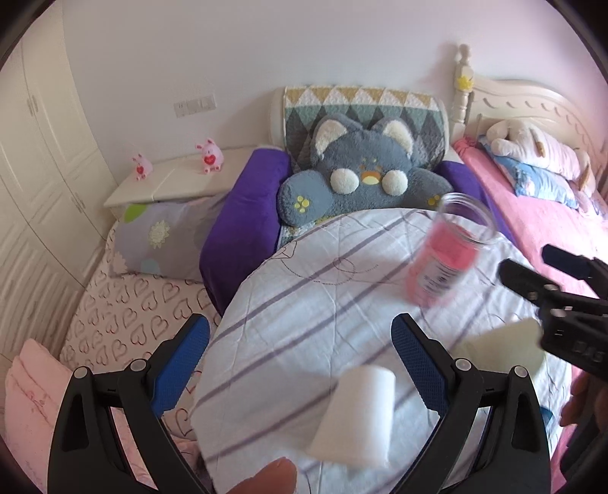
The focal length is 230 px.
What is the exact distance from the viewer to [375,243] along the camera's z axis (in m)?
0.334

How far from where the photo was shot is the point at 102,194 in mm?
1255

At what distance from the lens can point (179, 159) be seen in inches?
47.62

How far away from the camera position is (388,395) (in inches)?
6.40

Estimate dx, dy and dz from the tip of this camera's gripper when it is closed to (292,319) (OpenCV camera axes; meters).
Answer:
(-0.008, 0.047, 0.140)

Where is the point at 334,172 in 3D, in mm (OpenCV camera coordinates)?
(121, -265, 767)

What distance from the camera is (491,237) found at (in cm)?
16.8

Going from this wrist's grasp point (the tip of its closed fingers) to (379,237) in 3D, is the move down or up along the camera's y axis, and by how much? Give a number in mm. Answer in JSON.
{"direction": "up", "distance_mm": 54}

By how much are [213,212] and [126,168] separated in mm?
1117

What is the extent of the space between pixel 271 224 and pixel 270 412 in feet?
1.875

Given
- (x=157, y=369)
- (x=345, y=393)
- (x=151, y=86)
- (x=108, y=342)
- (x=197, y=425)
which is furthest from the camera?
(x=151, y=86)

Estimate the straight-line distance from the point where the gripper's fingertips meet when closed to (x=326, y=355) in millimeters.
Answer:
137

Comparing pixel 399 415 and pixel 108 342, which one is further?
pixel 108 342

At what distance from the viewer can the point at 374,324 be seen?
25.6cm

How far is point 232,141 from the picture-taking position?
112.6 centimetres

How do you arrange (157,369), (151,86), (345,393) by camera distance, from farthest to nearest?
1. (151,86)
2. (345,393)
3. (157,369)

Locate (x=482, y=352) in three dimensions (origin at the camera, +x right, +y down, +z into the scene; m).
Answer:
(0.179, 0.100, 0.161)

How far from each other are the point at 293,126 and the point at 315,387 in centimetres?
88.4

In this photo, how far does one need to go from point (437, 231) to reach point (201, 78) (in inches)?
48.25

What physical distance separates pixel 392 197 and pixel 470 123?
66.7 cm

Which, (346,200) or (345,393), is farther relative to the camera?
(346,200)

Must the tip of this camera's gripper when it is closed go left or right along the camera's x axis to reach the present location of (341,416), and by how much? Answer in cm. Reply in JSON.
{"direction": "right", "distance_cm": 3.4}

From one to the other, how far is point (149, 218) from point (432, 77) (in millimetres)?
1431

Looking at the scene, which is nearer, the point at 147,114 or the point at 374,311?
the point at 374,311

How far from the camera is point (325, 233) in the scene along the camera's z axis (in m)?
0.357

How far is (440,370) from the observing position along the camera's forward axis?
2.55 inches

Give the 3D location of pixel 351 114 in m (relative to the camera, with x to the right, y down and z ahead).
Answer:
(0.202, -0.523, 0.780)
